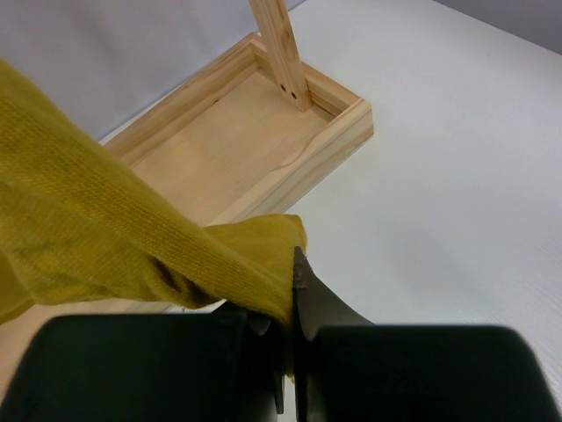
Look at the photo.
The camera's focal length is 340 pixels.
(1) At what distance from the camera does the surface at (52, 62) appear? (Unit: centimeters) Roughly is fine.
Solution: About 48 cm from the camera.
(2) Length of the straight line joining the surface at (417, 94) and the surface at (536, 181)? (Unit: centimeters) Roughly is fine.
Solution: Close to 17 cm.
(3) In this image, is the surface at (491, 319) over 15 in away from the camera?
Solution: No
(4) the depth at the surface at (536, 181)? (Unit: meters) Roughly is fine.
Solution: Its depth is about 0.33 m.
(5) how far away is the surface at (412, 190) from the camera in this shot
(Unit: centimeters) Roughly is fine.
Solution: About 36 cm.
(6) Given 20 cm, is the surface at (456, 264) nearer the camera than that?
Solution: No
